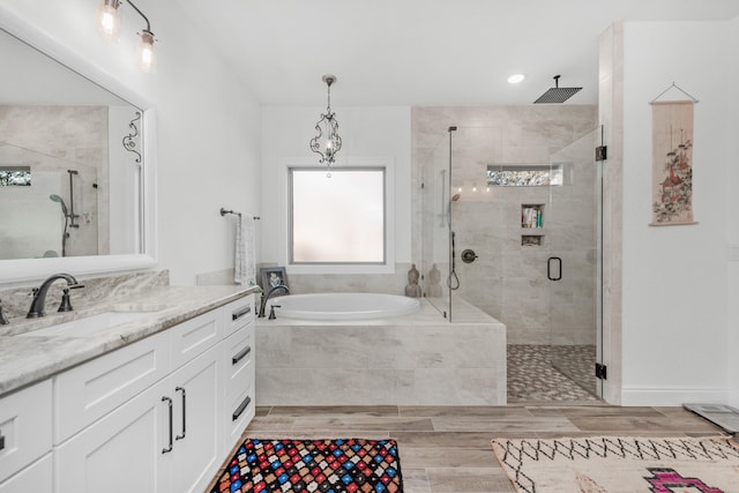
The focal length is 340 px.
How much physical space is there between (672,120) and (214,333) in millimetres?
3094

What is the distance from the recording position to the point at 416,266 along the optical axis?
3.65 meters

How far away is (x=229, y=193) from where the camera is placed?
9.30 ft

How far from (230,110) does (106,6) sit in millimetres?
1571

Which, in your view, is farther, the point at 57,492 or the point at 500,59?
the point at 500,59

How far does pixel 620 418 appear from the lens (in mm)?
2170

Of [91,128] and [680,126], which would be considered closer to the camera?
[91,128]

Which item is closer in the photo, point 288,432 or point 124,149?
point 124,149

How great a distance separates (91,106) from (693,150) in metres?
3.47

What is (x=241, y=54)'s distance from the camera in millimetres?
2637

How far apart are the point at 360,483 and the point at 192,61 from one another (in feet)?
8.78

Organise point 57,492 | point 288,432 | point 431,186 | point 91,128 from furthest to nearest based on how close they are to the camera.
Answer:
point 431,186
point 288,432
point 91,128
point 57,492

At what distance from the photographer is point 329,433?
79.1 inches

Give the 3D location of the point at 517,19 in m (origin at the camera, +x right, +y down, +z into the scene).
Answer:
(0.97, -1.49, 2.22)

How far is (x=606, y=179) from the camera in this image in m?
2.38

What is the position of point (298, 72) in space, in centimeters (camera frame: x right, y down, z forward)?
(-61, -149, 290)

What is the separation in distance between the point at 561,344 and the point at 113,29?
3.50 metres

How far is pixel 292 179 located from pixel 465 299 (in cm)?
227

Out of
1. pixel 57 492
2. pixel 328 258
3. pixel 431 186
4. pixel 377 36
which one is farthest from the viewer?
pixel 328 258

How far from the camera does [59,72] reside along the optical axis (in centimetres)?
133

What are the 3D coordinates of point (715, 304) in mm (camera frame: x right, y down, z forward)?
(2334, 390, 2291)

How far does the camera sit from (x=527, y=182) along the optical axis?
3736mm

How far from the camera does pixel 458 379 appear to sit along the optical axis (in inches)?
93.2
